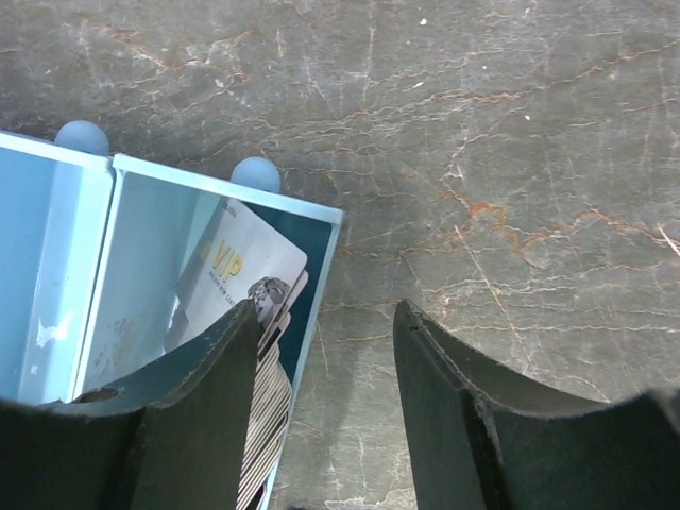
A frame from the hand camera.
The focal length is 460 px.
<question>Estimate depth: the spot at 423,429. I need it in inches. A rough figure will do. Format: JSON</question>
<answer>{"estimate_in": 4}</answer>
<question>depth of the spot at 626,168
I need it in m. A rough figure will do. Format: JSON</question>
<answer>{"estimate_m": 0.20}</answer>
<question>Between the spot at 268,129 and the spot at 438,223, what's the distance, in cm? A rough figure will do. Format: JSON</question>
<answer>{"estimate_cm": 9}</answer>
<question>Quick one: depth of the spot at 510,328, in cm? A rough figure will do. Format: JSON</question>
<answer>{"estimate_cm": 22}</answer>
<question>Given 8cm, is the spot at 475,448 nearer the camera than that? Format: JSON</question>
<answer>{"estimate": true}</answer>
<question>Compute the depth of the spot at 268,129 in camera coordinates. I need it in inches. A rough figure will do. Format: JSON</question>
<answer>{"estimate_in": 8}</answer>
